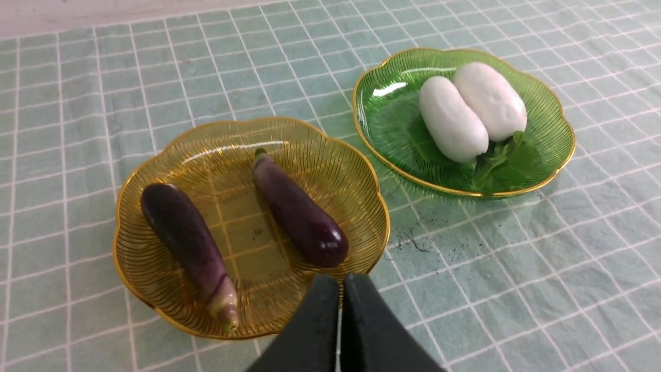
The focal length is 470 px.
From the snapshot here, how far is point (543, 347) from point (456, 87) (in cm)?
30.0

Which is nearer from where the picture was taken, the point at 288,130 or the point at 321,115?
the point at 288,130

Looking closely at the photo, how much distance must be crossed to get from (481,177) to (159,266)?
0.333 m

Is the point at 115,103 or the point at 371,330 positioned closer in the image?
the point at 371,330

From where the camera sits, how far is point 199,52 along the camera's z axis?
2.103ft

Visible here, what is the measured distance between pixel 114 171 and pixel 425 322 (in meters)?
0.354

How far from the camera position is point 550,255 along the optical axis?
461 millimetres

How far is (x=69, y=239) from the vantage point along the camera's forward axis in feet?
1.459

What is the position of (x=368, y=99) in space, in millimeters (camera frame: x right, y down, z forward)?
(43, -110, 559)

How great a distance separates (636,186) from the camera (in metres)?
0.527

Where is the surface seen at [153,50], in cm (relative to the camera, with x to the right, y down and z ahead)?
(-24.4, -19.2, 63.7)

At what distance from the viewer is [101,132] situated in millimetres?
535

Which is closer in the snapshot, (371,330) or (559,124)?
(371,330)

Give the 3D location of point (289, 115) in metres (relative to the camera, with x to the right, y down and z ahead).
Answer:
(-0.053, -0.093, 0.570)

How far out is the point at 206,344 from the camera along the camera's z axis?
38.7cm

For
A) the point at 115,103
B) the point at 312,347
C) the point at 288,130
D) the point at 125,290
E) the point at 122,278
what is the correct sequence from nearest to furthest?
1. the point at 312,347
2. the point at 122,278
3. the point at 125,290
4. the point at 288,130
5. the point at 115,103

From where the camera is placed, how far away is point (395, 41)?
0.683 m

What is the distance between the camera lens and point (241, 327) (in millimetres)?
387

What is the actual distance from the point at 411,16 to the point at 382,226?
16.94 inches

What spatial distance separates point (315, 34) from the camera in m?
0.683

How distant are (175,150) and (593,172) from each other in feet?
1.518

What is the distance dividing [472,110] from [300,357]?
1.623 ft

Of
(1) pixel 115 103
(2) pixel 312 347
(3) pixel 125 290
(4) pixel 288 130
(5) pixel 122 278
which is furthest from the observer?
(1) pixel 115 103
